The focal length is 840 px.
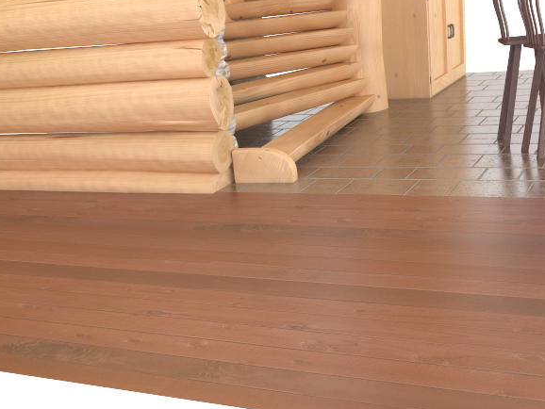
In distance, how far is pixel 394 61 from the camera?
9995mm

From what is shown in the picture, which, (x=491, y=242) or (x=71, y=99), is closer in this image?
(x=491, y=242)

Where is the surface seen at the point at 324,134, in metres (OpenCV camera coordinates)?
(0.47, -0.63, 7.66)

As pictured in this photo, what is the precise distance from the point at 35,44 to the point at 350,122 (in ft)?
11.2

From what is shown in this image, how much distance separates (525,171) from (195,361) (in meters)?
3.55

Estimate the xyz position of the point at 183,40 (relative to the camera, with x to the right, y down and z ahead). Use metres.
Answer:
(-0.68, -1.25, 6.47)

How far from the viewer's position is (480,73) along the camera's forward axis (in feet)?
37.3

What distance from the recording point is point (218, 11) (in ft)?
21.2

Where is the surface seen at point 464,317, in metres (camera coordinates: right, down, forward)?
(0.88, 0.52, 3.85)

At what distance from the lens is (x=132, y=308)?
172 inches

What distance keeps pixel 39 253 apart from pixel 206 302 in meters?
1.65

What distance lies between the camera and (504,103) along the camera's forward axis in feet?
24.0

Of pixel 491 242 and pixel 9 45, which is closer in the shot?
pixel 491 242

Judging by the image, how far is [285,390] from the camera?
3.33 metres

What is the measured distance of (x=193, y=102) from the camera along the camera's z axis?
252 inches

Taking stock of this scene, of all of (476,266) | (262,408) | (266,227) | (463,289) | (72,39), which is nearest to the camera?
(262,408)

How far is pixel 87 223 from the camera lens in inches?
239

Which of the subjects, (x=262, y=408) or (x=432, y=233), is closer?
(x=262, y=408)

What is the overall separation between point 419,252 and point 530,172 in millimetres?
1847

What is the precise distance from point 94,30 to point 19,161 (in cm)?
152

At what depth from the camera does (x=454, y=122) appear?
8.37 m

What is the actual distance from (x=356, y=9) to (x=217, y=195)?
11.7 feet

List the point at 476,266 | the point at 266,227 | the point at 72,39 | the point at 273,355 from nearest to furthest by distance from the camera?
the point at 273,355
the point at 476,266
the point at 266,227
the point at 72,39
